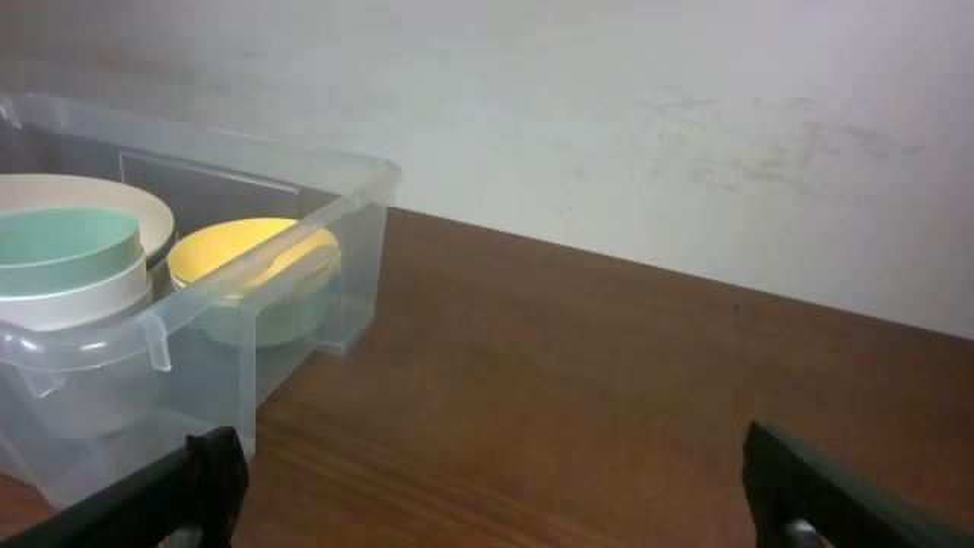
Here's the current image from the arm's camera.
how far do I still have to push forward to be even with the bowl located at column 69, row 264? 14.1 cm
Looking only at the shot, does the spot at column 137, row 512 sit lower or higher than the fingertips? Lower
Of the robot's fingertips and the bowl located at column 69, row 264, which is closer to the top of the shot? The bowl located at column 69, row 264
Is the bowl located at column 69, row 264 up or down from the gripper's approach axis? Down
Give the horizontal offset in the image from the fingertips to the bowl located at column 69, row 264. Left by 19.9 cm
